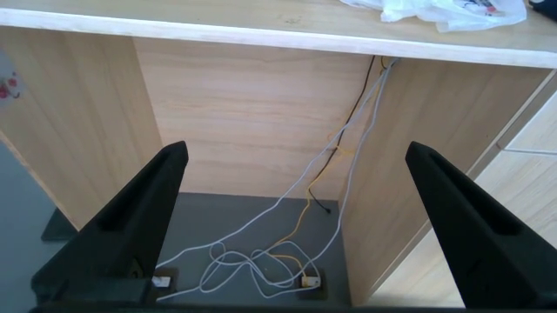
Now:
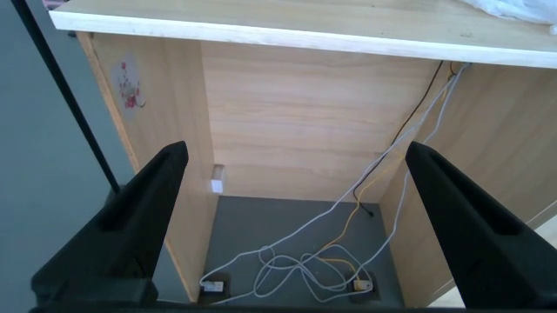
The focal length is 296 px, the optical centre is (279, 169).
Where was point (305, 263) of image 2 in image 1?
[254, 259]
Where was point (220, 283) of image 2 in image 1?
[167, 279]
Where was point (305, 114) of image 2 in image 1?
[248, 109]
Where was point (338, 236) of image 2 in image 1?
[291, 233]
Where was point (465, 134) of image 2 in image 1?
[394, 129]
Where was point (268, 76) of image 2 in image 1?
[204, 71]
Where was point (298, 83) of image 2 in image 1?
[235, 78]
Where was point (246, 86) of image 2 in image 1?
[184, 81]
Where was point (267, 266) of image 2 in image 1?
[216, 262]
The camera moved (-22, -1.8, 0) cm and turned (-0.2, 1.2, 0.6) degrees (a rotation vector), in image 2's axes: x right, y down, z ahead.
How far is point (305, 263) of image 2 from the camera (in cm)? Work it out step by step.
In image 1: (254, 259)
Lens distortion: small
With the camera's turn undone = (254, 259) rotated by (0.2, -1.2, -0.6) degrees = (249, 258)
Shift in x = 249 - 305 = -56 px
Pixels from centre = 249 - 279 = -30 px
Depth = (focal length * move right - pixels from centre * move ahead) / shift = (296 * (-22) - (-30) * 0) / (-56) = (-6512 - 0) / (-56) = -6512 / (-56) = 116.3 cm
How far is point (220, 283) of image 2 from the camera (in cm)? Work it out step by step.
In image 1: (167, 279)
Lens distortion: small
With the camera's turn undone = (167, 279) rotated by (0.2, -1.2, -0.6) degrees = (161, 280)
Shift in x = 161 - 220 = -59 px
Pixels from centre = 161 - 279 = -118 px
Depth = (focal length * move right - pixels from centre * move ahead) / shift = (296 * (-22) - (-118) * 0) / (-59) = (-6512 - 0) / (-59) = -6512 / (-59) = 110.4 cm
